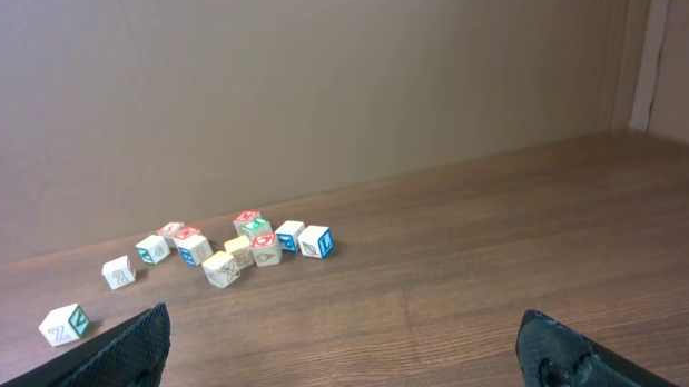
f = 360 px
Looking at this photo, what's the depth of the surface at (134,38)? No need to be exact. 0.51 metres
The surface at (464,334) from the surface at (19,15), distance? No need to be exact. 0.68 metres
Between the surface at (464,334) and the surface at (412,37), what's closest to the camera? the surface at (464,334)
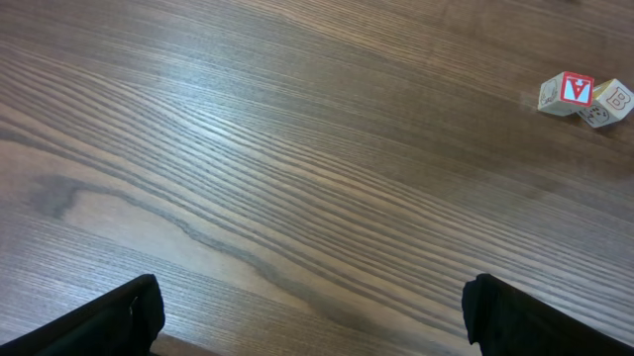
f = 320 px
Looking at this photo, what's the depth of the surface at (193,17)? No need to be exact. 0.34 metres
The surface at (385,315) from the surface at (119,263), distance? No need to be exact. 0.27 metres
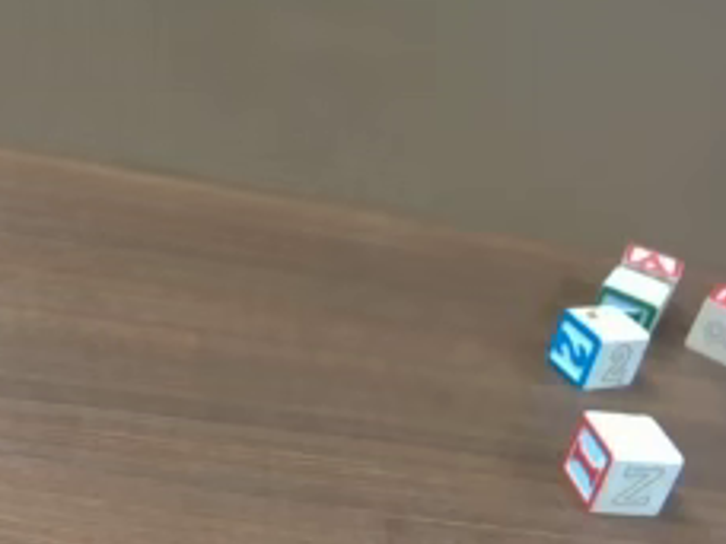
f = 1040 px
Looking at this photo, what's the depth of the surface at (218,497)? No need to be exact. 0.38 metres
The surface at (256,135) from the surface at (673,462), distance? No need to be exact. 0.31 metres
